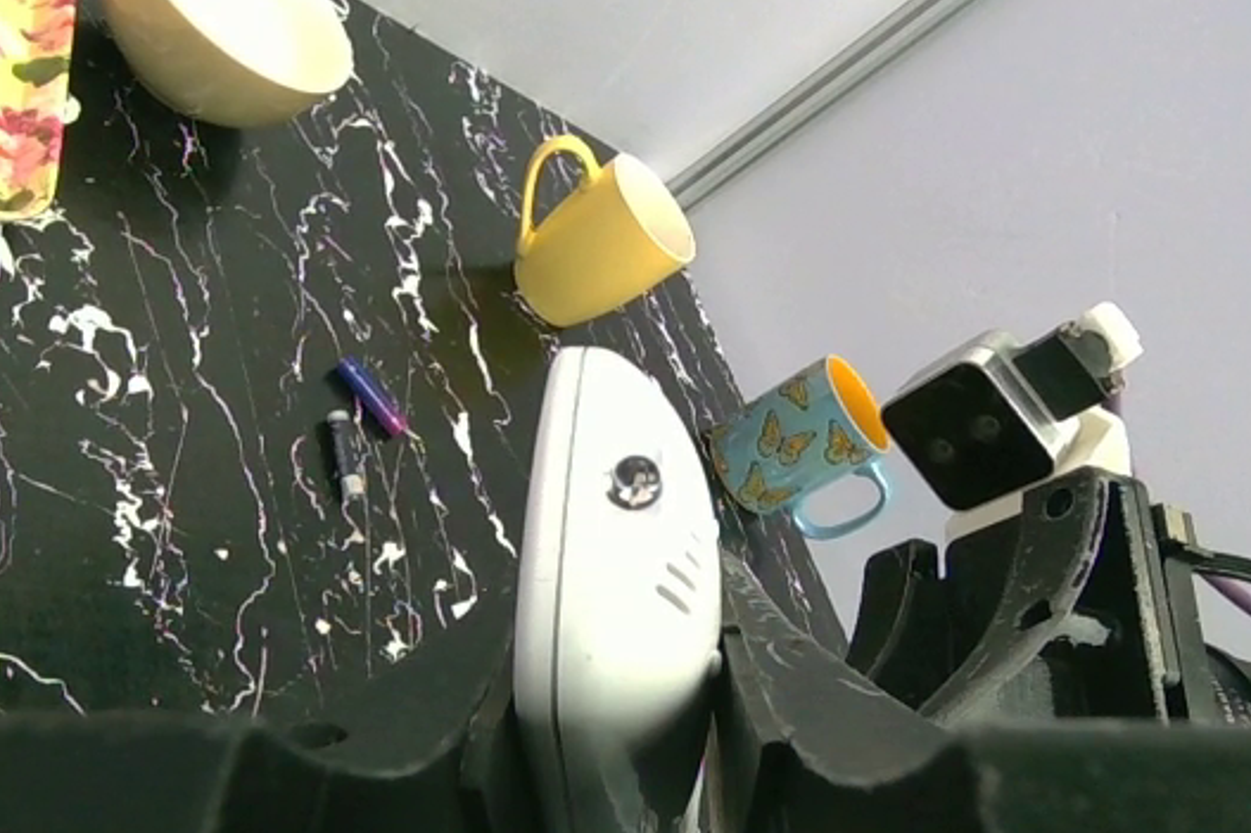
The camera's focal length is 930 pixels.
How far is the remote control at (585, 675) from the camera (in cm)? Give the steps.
Physical span ≈ 2.0 cm
Opposite edges: (513, 672), (710, 681)
Span in the image = √((710 − 513)² + (681 − 672)²) = 197 px
Depth = focal length × physical span / span in the image = 930 × 2.0 / 197 = 9.4 cm
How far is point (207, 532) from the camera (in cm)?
34.8
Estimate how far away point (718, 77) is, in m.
0.855
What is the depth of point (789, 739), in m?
0.074
